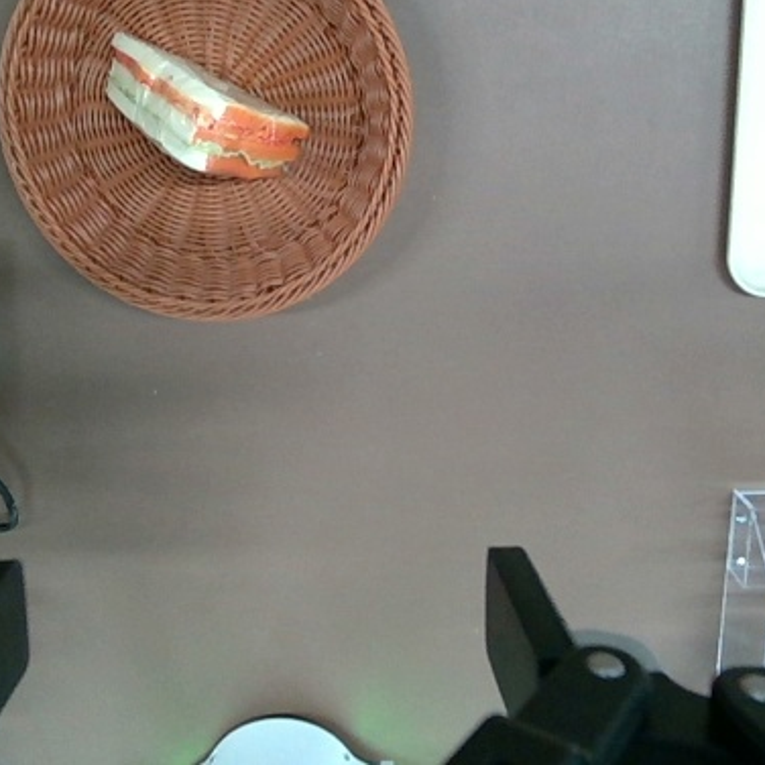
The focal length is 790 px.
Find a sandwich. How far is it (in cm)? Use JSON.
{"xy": [206, 110], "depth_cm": 48.1}
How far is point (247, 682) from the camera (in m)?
0.720
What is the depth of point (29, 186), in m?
0.563
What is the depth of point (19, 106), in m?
0.557
